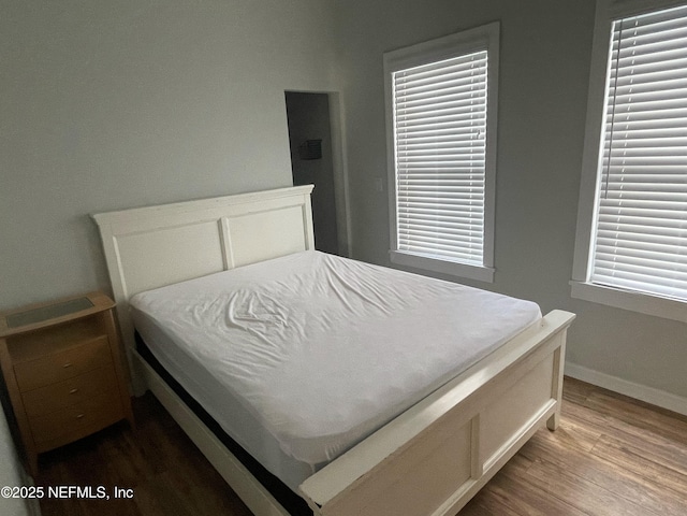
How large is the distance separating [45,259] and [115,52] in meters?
1.29

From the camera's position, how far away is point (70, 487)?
1.92 m

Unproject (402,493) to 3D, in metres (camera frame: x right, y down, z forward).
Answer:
(0.19, 0.76, 1.31)

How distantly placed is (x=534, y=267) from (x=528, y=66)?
124cm

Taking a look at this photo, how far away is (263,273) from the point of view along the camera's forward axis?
2816mm

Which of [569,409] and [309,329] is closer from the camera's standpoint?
[309,329]

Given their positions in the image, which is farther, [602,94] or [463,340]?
[602,94]

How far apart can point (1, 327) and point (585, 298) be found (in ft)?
10.3

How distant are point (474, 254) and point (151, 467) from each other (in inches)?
95.1

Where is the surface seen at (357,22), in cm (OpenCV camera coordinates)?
(12, -194, 336)

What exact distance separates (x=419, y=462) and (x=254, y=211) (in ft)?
7.33

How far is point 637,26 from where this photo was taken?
204cm

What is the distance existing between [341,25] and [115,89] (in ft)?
6.44

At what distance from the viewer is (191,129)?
2.81m

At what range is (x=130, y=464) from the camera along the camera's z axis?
203 centimetres

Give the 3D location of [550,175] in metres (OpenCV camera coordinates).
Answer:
(1.26, -0.50, 2.50)

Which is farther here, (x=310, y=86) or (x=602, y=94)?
(x=310, y=86)

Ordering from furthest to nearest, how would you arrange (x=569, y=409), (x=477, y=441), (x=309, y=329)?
1. (x=569, y=409)
2. (x=309, y=329)
3. (x=477, y=441)

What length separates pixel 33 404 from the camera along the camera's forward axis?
1947 mm

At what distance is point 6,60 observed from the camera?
2.11 metres

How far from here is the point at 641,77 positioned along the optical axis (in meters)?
2.07

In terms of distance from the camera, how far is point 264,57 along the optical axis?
311 centimetres

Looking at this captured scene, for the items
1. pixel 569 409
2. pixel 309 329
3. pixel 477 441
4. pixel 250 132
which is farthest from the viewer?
pixel 250 132
